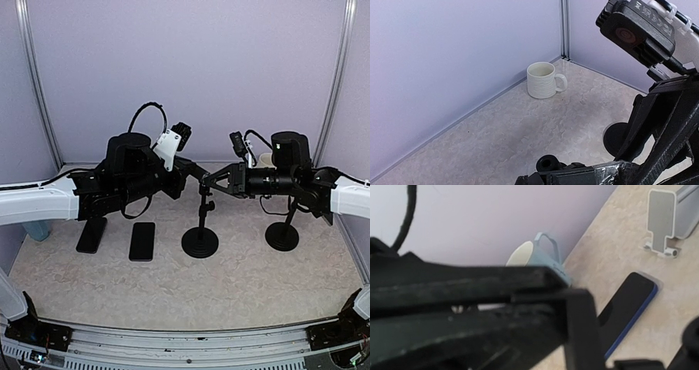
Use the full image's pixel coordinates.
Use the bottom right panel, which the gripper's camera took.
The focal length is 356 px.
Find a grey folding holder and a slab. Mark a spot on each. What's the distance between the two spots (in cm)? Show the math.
Grey folding holder: pixel (675, 218), depth ≈ 53.5 cm
Slab: pixel (628, 305), depth ≈ 51.9 cm
Gap across the image ≈ 15.7 cm
Depth gap = 53.5 − 51.9 = 1.6 cm
Total distance = √(gap across the image² + depth gap²) = √(15.7² + 1.6²) = 15.8 cm
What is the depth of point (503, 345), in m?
0.106
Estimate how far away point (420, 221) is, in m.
0.640
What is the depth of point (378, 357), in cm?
10.2
